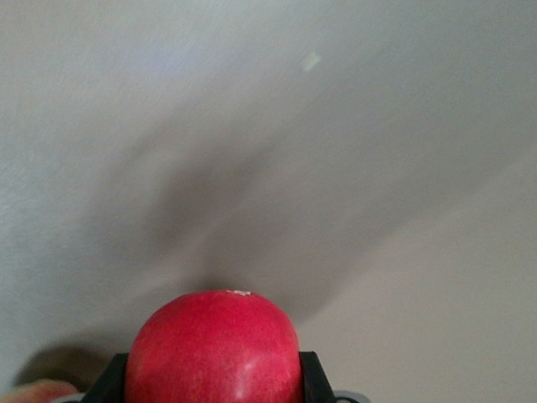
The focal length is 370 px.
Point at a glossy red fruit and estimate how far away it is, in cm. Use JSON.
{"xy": [214, 391], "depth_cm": 11.7}
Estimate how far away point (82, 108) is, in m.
0.158
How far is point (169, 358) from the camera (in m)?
0.123
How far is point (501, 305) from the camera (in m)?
0.238
